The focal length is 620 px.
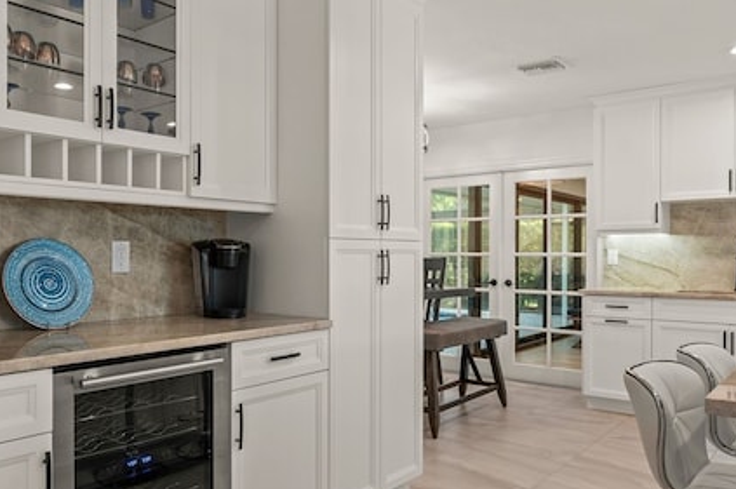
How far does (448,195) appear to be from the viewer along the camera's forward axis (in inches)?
253

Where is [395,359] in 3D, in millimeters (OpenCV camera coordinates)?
(127, 549, 2974)

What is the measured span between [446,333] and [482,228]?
7.24 feet

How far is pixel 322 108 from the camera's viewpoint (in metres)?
2.61

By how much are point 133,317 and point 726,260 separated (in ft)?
15.0

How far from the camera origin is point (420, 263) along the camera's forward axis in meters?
3.16

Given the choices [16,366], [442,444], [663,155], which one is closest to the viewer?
[16,366]

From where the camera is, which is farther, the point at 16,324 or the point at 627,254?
the point at 627,254

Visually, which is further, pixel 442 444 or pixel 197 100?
pixel 442 444

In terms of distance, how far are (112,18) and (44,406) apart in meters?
1.34

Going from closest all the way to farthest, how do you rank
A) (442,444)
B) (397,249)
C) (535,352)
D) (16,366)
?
(16,366) < (397,249) < (442,444) < (535,352)

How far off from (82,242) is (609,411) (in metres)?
4.17

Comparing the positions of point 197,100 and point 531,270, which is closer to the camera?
point 197,100

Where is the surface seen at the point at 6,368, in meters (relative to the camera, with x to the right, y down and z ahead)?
(-0.92, 0.31, 1.48)

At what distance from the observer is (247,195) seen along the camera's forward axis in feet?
8.53

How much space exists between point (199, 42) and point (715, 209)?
14.4 feet

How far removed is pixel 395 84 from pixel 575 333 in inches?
139

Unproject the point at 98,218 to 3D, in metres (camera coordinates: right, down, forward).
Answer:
(-1.08, -0.11, 2.39)

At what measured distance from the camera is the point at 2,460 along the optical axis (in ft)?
4.83

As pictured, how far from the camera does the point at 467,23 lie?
11.8 ft

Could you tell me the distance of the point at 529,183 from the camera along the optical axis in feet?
19.5

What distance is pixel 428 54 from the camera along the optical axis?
4141 mm

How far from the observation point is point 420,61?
125 inches
